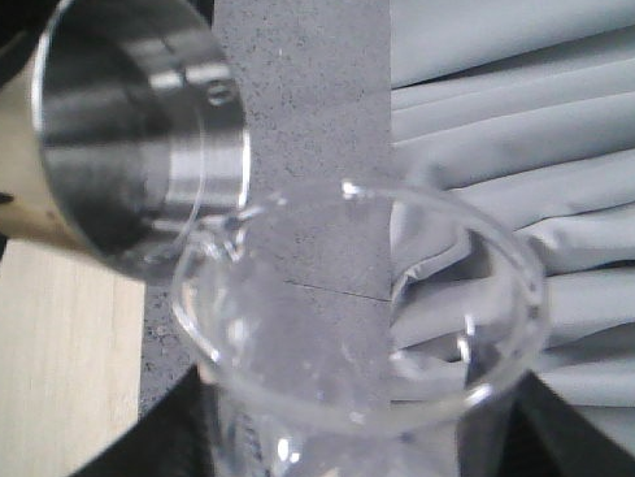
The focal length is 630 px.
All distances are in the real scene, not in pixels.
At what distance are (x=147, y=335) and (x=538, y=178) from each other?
1.149 feet

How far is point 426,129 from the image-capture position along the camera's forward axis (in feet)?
1.888

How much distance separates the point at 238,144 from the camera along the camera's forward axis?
0.116m

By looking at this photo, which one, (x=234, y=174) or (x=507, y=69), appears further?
(x=507, y=69)

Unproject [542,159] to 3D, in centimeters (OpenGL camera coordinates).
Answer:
(19.1, 6.7, -52.8)

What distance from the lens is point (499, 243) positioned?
0.467 meters

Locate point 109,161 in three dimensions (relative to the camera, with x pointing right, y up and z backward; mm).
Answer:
(-34, 13, -106)

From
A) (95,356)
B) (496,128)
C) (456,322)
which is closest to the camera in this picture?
(456,322)

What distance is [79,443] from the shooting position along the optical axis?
24.1 cm

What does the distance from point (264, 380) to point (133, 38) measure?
61mm

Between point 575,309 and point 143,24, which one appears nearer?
point 143,24

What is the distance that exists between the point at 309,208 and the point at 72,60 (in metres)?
0.075

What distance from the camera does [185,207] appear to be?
114 mm

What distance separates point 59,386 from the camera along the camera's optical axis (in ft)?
0.770

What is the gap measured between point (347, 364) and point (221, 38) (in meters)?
0.279

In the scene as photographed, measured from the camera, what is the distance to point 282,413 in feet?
0.244

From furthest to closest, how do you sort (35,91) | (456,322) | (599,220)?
(599,220) → (456,322) → (35,91)

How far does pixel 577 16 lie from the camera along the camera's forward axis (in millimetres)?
525

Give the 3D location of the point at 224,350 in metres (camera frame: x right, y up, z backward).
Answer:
(-0.015, -0.018, -0.104)

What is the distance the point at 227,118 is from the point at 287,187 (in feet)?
1.001

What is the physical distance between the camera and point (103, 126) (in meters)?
0.104

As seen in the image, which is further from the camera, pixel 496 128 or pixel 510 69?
pixel 510 69
